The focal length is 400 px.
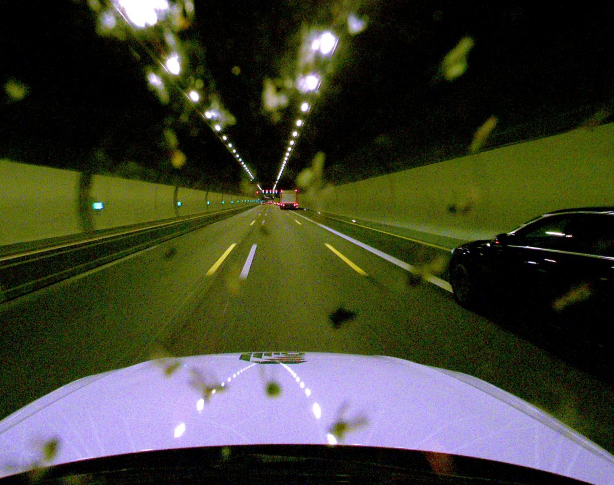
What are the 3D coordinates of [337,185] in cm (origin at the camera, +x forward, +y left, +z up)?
(4213, -307, 586)

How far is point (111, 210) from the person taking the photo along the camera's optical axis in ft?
76.0

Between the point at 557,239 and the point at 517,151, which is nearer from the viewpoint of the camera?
the point at 557,239

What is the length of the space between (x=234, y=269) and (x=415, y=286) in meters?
3.91

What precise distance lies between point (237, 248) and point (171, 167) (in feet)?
78.3

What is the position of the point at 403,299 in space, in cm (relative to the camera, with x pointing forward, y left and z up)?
(637, -142, -82)

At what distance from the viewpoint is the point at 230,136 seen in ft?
122

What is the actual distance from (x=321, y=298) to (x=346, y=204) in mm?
32974

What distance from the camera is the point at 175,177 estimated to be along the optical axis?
36697 mm

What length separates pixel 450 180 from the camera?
16.5 meters

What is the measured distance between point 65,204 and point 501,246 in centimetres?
1862

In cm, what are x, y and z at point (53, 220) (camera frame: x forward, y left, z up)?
(1665, 1114, 91)

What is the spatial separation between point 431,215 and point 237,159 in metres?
40.4

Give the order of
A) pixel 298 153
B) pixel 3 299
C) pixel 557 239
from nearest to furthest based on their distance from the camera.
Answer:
pixel 557 239
pixel 3 299
pixel 298 153

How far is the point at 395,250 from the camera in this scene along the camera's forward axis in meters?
12.5

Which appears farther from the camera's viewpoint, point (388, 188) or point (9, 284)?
point (388, 188)

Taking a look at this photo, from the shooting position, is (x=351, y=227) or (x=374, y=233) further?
(x=351, y=227)

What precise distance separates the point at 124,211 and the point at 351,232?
15.2 m

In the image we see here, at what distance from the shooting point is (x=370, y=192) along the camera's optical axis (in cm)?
2938

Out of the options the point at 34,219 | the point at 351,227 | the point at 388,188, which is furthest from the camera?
the point at 388,188

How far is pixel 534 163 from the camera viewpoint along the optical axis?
11.4 meters

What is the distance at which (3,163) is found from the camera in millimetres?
13093

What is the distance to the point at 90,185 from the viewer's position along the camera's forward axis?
20023mm
